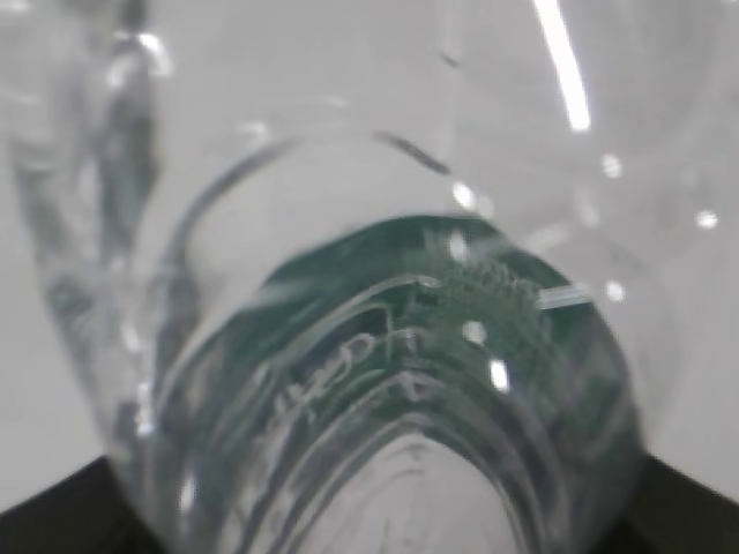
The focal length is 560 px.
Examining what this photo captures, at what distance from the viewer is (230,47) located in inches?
12.46

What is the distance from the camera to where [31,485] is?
347mm

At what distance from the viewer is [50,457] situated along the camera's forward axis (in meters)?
0.352

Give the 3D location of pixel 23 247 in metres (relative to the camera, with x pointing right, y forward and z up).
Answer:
(-0.191, 0.314, 0.005)

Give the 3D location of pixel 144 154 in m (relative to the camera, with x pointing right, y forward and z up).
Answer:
(-0.126, 0.316, 0.057)

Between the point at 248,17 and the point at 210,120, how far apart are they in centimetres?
6.1

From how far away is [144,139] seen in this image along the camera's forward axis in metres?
0.316

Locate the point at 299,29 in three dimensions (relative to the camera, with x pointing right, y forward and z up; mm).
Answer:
(-40, 317, 126)

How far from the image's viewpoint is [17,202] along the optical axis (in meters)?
0.305

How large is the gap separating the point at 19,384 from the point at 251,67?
0.747ft

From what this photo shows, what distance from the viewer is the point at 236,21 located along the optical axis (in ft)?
1.037

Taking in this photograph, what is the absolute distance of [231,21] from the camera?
1.037 ft

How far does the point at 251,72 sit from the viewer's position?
0.317 metres

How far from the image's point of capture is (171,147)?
1.036 feet
